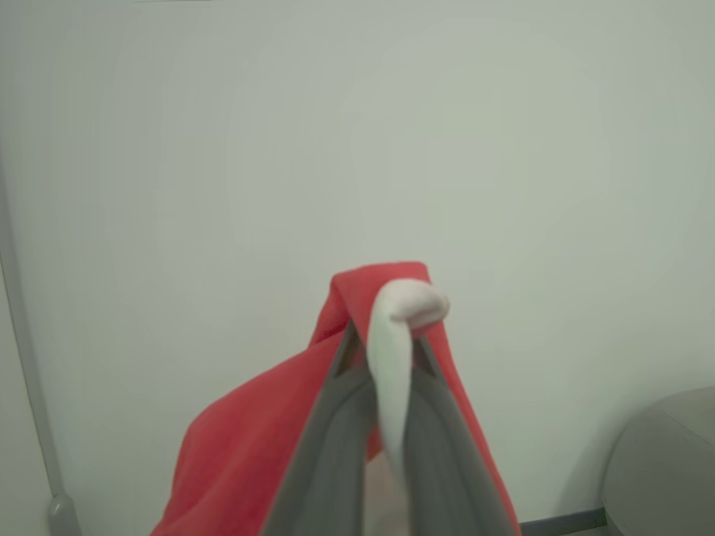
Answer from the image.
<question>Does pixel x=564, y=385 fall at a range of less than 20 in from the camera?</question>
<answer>No.</answer>
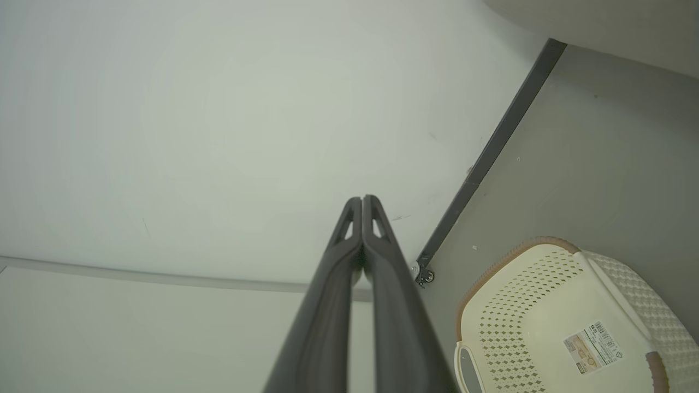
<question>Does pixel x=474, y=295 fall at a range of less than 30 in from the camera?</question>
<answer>Yes.</answer>
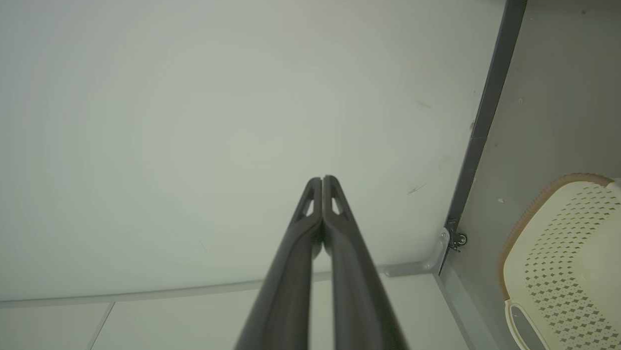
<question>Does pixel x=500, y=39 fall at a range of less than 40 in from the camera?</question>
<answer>Yes.</answer>
